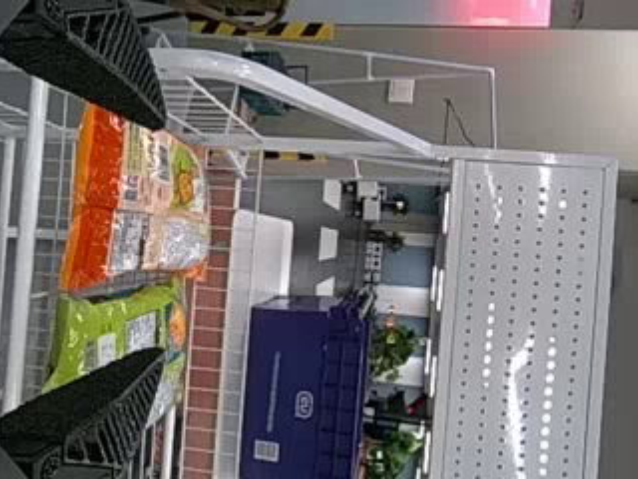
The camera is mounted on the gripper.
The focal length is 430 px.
The estimated distance from the orange snack bag at (98,240) to the spot at pixel (617,238) is 3.29 m.
The distance from the camera to the orange snack bag at (98,240) is 0.36 m.
Looking through the camera, the spot at pixel (569,368) is about 0.52 m away.
